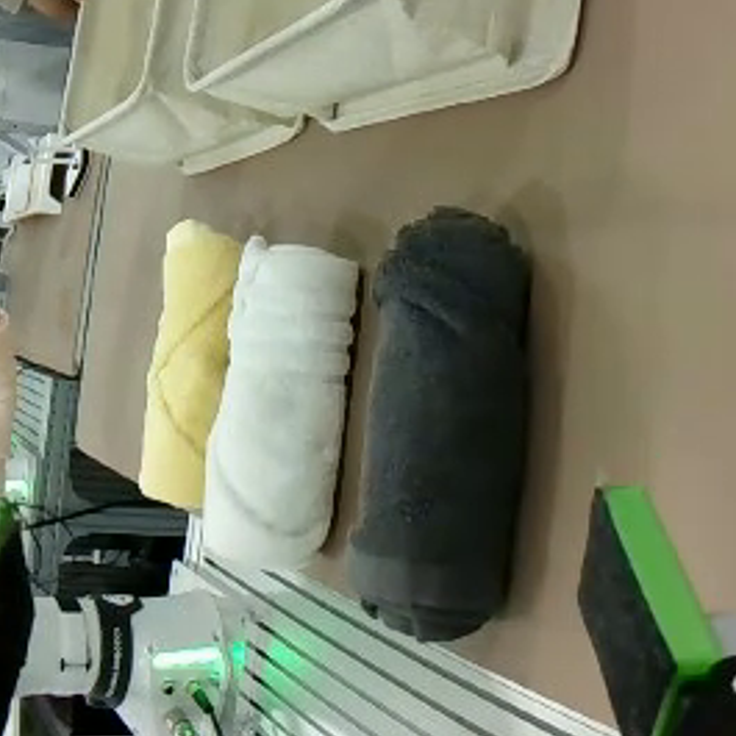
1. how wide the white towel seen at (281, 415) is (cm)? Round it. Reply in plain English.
The span of the white towel seen at (281, 415) from edge to edge is 8 centimetres.
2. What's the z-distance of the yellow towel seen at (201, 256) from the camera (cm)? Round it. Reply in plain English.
The camera sees the yellow towel seen at (201, 256) at a depth of 79 centimetres.
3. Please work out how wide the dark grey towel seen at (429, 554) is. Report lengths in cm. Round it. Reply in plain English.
To fit around the dark grey towel seen at (429, 554), the fingers should spread 8 centimetres.
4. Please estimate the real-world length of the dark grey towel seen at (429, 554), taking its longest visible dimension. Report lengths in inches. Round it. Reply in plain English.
Lengthwise, the dark grey towel seen at (429, 554) comes in at around 8 inches.
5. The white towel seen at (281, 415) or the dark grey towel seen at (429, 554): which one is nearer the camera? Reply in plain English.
In the comparison between the white towel seen at (281, 415) and the dark grey towel seen at (429, 554), the closer to the camera is the dark grey towel.
